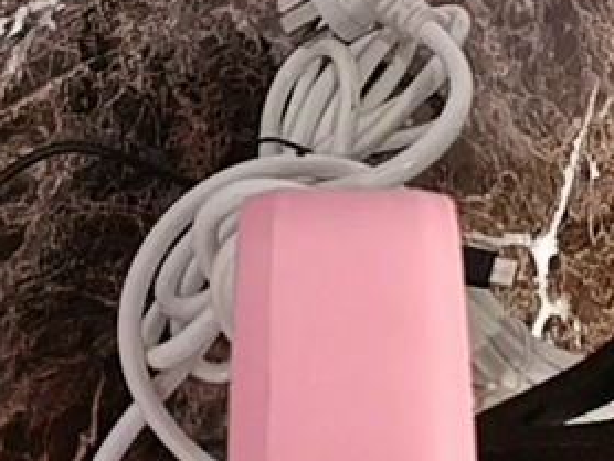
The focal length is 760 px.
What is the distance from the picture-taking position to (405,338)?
0.092 m

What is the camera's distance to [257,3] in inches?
11.11

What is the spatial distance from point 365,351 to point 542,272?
0.250 meters

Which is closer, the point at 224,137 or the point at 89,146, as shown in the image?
the point at 89,146

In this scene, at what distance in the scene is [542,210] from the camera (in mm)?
329

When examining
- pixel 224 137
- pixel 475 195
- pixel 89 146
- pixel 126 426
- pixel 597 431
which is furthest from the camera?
pixel 475 195

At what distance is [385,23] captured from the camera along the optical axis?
224 mm

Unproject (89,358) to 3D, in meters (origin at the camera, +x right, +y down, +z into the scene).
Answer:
(-0.069, 0.041, 0.231)

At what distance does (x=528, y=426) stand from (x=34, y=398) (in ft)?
0.486

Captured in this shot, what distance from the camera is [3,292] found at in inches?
8.77

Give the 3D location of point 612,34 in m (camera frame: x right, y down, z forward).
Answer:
(0.167, -0.106, 0.381)

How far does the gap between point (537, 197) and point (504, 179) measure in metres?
0.020

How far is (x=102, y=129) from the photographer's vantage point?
247 mm

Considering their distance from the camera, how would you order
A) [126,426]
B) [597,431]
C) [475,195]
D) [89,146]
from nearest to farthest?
[597,431], [126,426], [89,146], [475,195]

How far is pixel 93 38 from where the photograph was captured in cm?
25.1

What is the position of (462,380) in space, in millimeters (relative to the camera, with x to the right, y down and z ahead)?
(19, 19, 92)

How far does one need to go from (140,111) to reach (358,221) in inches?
6.76

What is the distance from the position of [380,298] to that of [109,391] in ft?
0.527

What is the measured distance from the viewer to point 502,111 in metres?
0.330

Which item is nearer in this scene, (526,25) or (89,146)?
(89,146)

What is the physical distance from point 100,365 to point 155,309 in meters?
0.038

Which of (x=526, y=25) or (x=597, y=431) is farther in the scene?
(x=526, y=25)

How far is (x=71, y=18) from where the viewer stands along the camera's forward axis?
248 millimetres
